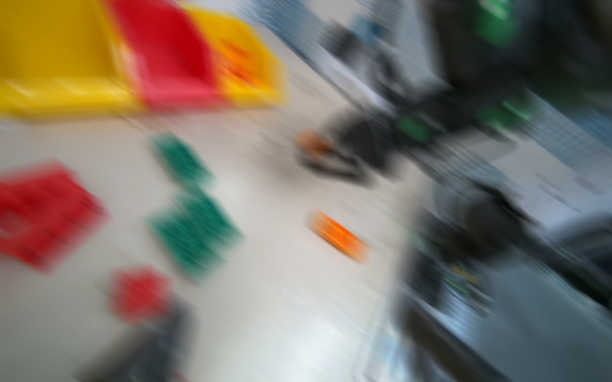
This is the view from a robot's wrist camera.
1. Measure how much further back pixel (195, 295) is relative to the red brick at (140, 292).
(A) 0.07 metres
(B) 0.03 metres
(B) 0.03 metres
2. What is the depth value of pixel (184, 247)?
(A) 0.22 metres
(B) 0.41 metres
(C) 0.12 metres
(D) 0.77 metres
(A) 0.22 metres
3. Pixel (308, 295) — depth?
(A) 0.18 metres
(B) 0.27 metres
(B) 0.27 metres
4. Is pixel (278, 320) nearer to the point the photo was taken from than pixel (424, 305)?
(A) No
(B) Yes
(B) Yes
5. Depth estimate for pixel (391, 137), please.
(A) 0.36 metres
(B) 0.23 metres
(B) 0.23 metres
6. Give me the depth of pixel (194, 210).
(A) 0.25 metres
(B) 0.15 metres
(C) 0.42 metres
(A) 0.25 metres
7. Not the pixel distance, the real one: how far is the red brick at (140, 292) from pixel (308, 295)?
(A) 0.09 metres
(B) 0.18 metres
(B) 0.18 metres
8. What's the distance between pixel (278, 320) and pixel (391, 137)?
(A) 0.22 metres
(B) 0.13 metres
(A) 0.22 metres
